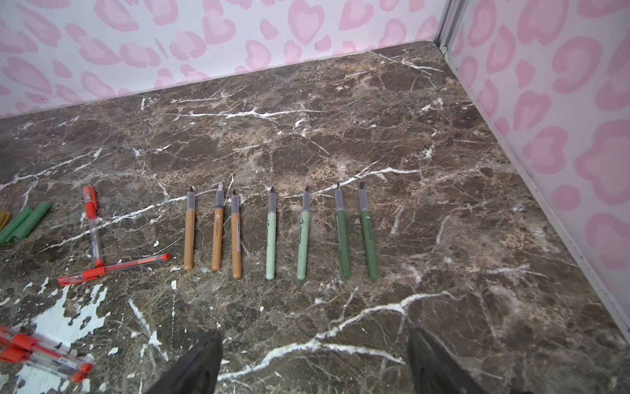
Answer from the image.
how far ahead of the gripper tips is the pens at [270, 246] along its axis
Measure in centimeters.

16.5 cm

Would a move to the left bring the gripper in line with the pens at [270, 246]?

Yes

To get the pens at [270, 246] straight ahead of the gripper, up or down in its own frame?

Down

